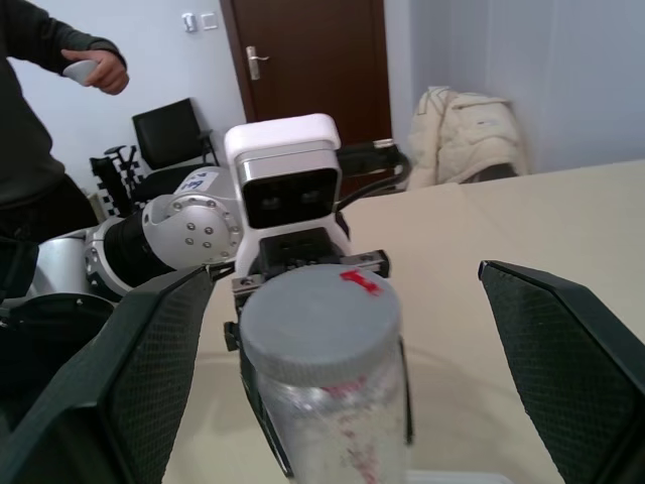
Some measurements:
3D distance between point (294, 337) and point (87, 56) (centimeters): 98.5
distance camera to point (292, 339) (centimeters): 10.6
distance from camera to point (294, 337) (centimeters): 10.6
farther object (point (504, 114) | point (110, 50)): point (504, 114)
